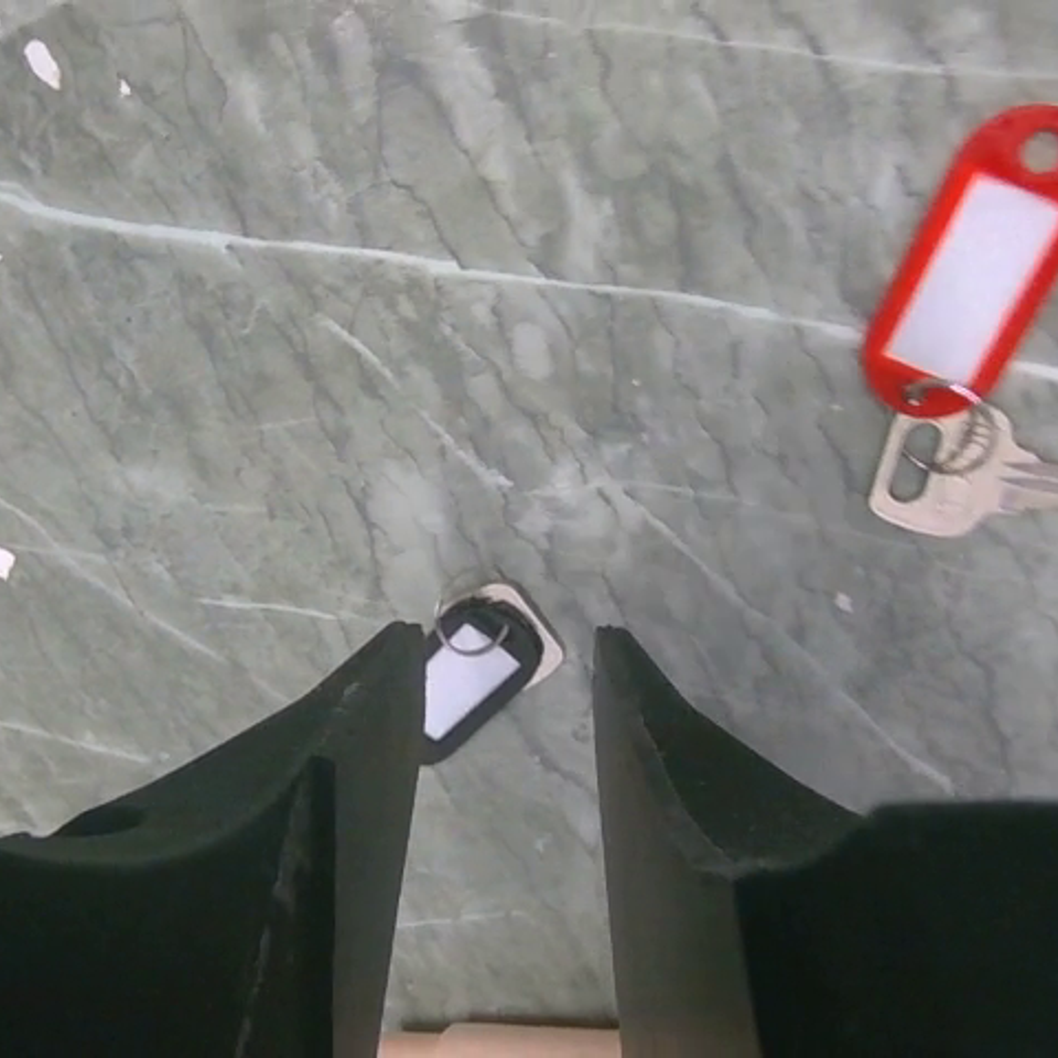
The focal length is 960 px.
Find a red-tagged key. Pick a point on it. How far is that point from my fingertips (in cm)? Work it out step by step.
Where the fingertips would meet: at (502, 645), depth: about 14.9 cm
Red-tagged key: at (1012, 210), depth: about 14.3 cm
Forward = object depth - fingertip depth = 14.3 - 14.9 = -0.6 cm
Right of the fingertips: about 7.7 cm
Down from the fingertips: about -6.6 cm
Distance = sqrt(forward^2 + right^2 + down^2) = sqrt((-0.6)^2 + 7.7^2 + (-6.6)^2) = 10.2 cm
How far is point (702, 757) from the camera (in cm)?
9.1
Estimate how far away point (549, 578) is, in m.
0.188
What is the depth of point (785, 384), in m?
0.163
